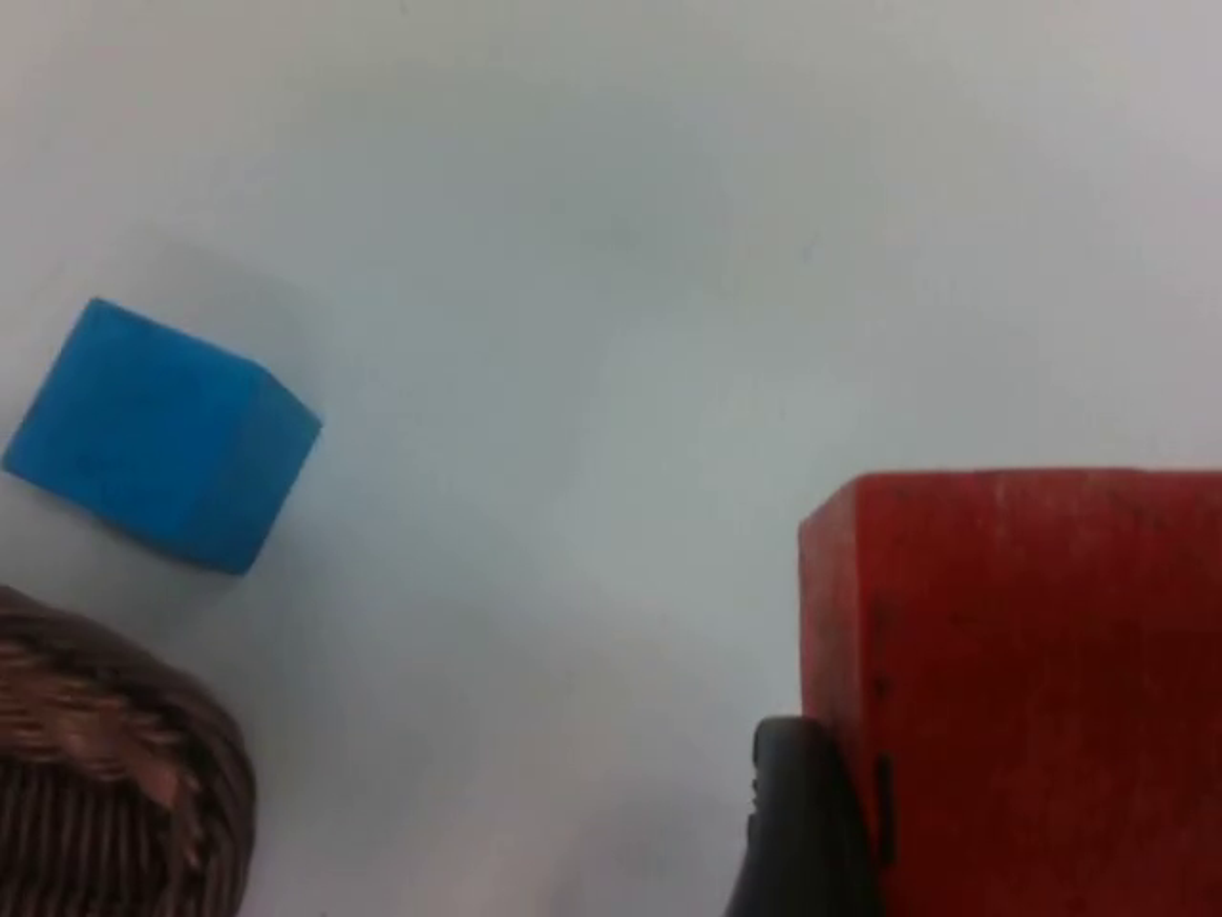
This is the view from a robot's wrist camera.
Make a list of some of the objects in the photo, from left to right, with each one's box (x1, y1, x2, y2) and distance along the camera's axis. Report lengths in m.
brown wicker basket: [0, 586, 254, 917], 0.293 m
blue cube: [2, 300, 321, 573], 0.278 m

